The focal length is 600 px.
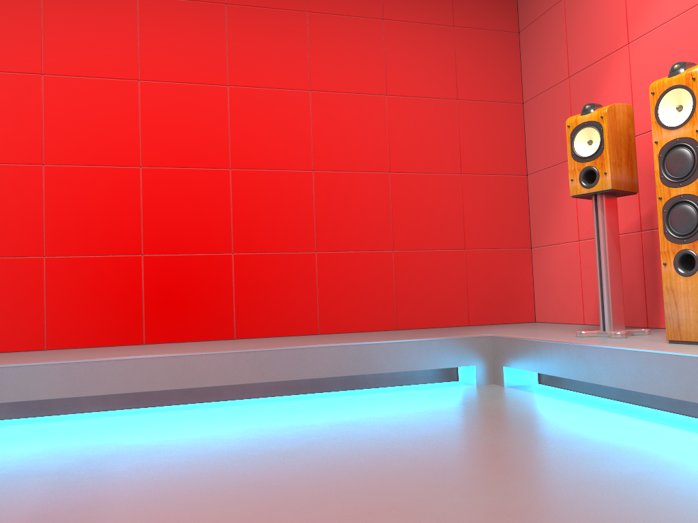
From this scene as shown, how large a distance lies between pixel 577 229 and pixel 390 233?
1128 mm

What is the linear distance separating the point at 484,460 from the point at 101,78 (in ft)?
9.58

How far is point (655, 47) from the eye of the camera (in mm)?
3025

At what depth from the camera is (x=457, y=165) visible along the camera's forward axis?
13.1 feet

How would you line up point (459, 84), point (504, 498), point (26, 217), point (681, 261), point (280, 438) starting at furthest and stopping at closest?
point (459, 84) > point (26, 217) > point (681, 261) > point (280, 438) > point (504, 498)

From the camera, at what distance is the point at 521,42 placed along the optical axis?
416cm

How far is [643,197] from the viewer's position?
312cm

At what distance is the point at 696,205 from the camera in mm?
2159

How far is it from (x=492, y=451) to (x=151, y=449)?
1087 mm

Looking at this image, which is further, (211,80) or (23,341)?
(211,80)

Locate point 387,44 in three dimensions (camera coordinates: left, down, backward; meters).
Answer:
(-0.25, -1.40, -3.90)

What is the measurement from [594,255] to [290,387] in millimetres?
1898

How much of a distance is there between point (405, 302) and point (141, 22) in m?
2.28

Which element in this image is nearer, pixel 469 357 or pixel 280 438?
pixel 280 438

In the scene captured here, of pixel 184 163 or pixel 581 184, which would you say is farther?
pixel 184 163

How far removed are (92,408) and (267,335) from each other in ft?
3.61

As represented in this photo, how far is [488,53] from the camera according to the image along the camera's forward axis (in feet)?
13.5

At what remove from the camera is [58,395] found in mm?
2497

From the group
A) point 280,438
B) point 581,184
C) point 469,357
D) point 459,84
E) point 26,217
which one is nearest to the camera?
point 280,438

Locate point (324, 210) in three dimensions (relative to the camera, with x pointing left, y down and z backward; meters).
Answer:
(0.15, -0.32, -3.70)

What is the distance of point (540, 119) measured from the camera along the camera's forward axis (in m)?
3.97

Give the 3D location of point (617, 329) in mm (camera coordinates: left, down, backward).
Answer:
(-1195, 305, -2694)

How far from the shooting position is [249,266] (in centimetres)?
355
